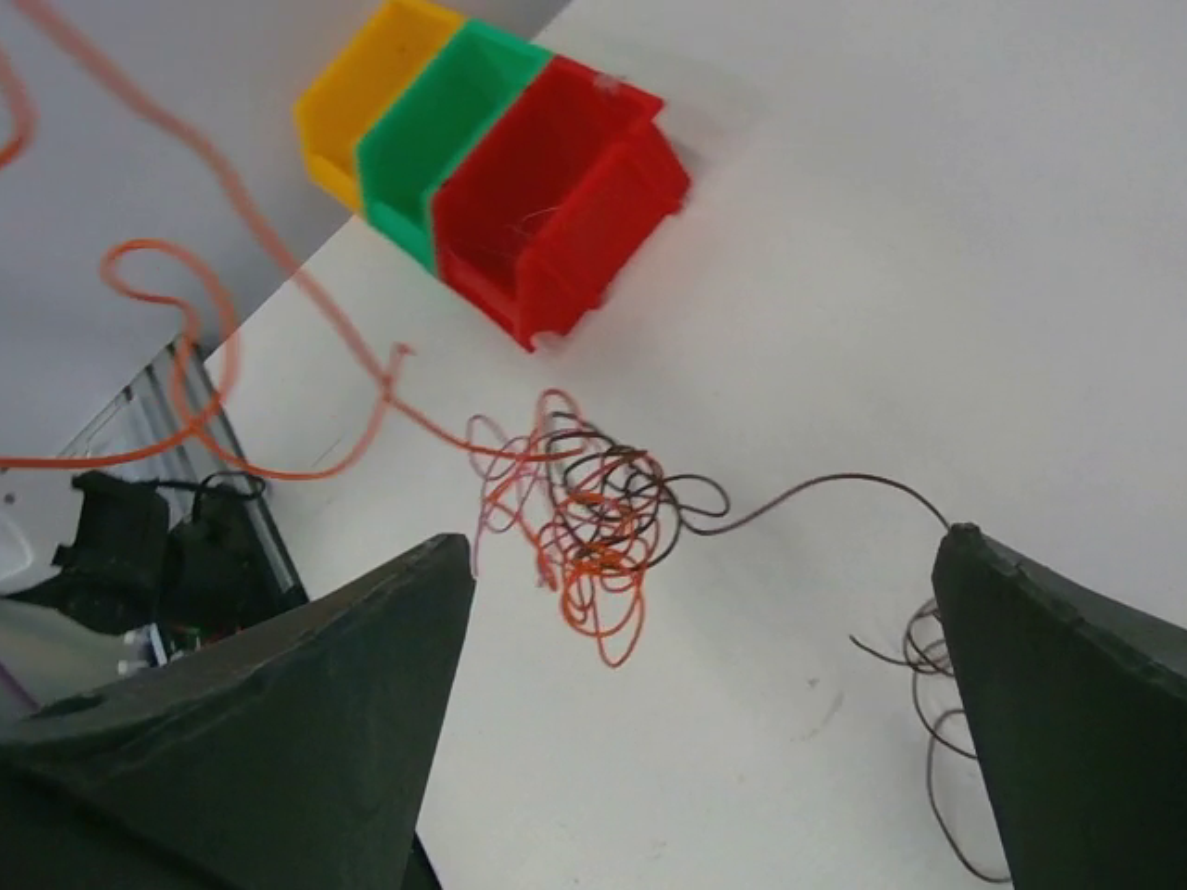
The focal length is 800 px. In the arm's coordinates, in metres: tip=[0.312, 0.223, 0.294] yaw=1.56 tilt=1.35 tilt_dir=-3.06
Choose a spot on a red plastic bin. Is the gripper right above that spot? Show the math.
Red plastic bin: pixel (536, 249)
Spot straight below the gripper: (923, 724)
Gap right in the picture ≈ -0.190 m
Gap up in the picture ≈ 0.280 m
Picture right, in the arm's axes = (cos(yaw), sin(yaw)) = (cos(1.56), sin(1.56)) = (0.011, 1.000)
Picture up, in the arm's axes = (-sin(yaw), cos(yaw)) = (-1.000, 0.011)
Move = gap right * picture right + gap up * picture up = -0.190 * (0.011, 1.000) + 0.280 * (-1.000, 0.011) = (-0.282, -0.187) m
New position = tip + move = (0.312, 0.223) + (-0.282, -0.187) = (0.030, 0.036) m
Length of the move = sqrt((-0.282)^2 + (-0.187)^2) = 0.338 m
Lined up (within 0.02 m)? 0.338 >= 0.02, so no
